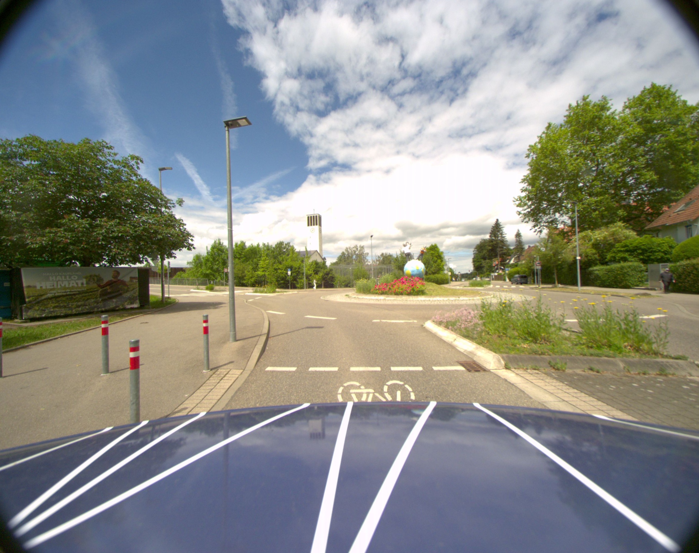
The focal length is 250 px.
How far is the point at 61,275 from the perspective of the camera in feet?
31.4

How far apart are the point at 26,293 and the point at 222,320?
6.73 m

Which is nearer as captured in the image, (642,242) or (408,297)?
(408,297)

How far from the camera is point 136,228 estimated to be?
37.7 ft

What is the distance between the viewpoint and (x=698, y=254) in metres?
16.3

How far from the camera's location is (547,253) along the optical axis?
26.1 metres

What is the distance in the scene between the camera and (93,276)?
34.2 ft

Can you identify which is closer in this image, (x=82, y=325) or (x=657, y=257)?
(x=82, y=325)

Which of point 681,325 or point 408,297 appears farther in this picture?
point 408,297

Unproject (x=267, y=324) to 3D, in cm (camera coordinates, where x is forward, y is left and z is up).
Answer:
(840, 286, -156)

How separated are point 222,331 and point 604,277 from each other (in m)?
34.3

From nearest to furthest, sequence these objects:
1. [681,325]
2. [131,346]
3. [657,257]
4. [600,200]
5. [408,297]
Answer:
[131,346] → [681,325] → [408,297] → [657,257] → [600,200]

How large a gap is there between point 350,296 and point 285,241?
3914 cm

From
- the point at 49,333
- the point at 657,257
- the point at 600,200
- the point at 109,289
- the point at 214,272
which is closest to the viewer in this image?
the point at 49,333

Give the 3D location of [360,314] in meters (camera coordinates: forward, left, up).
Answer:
(10.87, -0.43, -1.57)

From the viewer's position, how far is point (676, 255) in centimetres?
1719

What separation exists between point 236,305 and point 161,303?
4.96 meters

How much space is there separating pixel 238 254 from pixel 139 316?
126 ft

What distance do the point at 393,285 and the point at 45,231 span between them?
60.3 feet

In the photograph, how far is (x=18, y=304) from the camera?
8684 millimetres

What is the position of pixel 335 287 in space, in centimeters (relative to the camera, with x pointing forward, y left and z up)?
(4173, 271, -139)

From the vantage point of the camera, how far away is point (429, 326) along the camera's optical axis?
23.7 feet

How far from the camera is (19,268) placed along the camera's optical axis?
10191 millimetres
